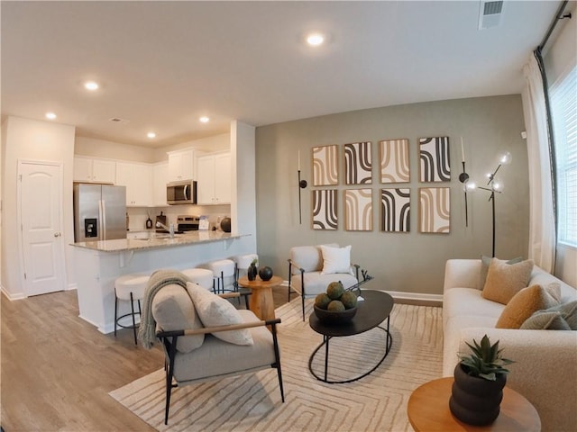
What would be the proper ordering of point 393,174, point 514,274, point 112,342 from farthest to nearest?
1. point 393,174
2. point 112,342
3. point 514,274

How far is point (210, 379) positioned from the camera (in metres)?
1.88

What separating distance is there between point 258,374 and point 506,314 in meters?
1.79

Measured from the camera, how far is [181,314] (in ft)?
5.95

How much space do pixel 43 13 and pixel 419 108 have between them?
4166 millimetres

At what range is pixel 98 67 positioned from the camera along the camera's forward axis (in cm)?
303

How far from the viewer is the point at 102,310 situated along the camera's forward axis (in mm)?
3332

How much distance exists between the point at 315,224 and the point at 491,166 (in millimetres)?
2540

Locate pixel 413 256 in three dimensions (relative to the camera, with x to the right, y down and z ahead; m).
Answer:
(1.79, 0.59, 4.28)

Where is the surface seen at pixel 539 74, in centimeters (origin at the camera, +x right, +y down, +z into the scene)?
(240, -136, 285)

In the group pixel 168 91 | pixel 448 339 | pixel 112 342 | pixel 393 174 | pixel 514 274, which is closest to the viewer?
pixel 448 339

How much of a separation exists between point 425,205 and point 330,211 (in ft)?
4.55

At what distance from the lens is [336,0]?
7.04ft

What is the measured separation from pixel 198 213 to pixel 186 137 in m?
1.58

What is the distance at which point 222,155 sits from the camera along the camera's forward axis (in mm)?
5461

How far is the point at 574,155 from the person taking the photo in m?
2.61

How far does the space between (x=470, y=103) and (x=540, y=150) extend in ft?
4.31

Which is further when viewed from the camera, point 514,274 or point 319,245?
point 319,245

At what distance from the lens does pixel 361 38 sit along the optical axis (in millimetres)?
2611

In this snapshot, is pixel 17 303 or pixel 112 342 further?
pixel 17 303

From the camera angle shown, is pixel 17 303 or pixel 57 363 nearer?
pixel 57 363

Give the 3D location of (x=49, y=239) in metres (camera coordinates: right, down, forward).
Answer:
(-3.91, 0.39, 4.87)

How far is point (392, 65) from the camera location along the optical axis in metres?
3.11
